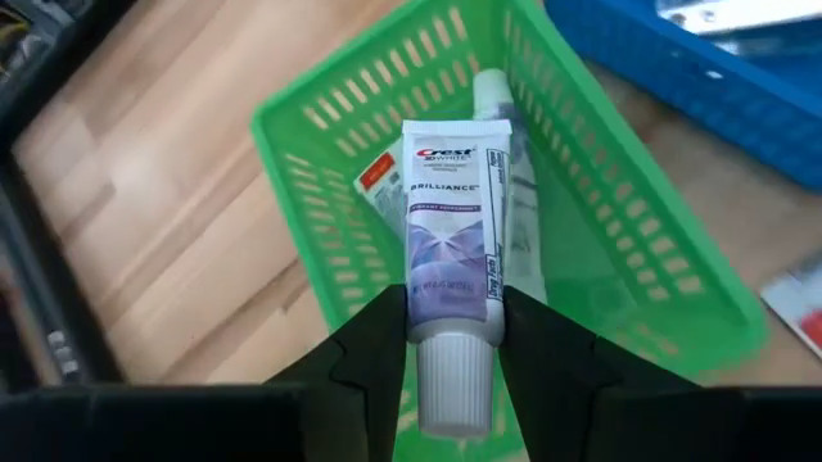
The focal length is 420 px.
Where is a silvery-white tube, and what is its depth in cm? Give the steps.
Pixel: (455, 152)
Edges: (457, 121), (457, 436)
Size in the image = 436 - 121 = 315 px
True size ≈ 7.5 cm
Depth = focal length · true size / size in the image = 420 · 7.5 / 315 = 10.0 cm
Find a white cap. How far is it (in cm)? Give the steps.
Pixel: (455, 354)
Edges: (419, 385), (492, 385)
Size in the image = 492 - 419 = 73 px
True size ≈ 1.5 cm
Depth = focal length · true size / size in the image = 420 · 1.5 / 73 = 8.6 cm
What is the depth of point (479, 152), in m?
0.104
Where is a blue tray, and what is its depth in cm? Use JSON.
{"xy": [754, 103], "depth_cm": 12.4}
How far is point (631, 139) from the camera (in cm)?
12.2
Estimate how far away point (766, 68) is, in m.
0.166
